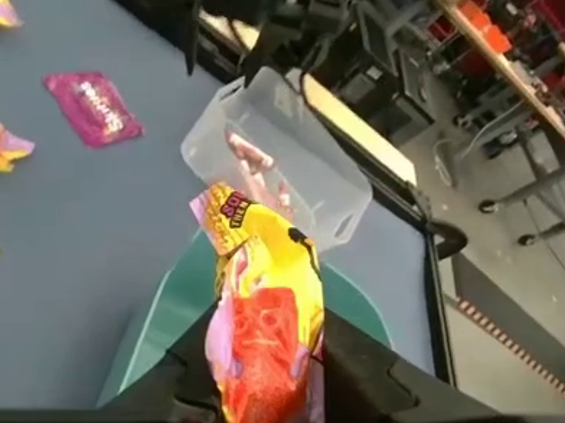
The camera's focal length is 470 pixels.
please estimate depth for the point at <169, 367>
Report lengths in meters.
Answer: About 0.07 metres
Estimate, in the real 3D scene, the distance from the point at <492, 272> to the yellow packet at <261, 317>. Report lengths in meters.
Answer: About 3.38 metres
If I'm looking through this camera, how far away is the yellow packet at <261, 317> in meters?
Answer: About 0.08 metres
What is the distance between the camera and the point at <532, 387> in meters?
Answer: About 2.76 metres
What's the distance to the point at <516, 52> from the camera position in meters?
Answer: About 3.16 metres
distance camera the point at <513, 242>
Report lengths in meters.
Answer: About 3.71 metres
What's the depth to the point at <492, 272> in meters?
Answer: About 3.17 metres
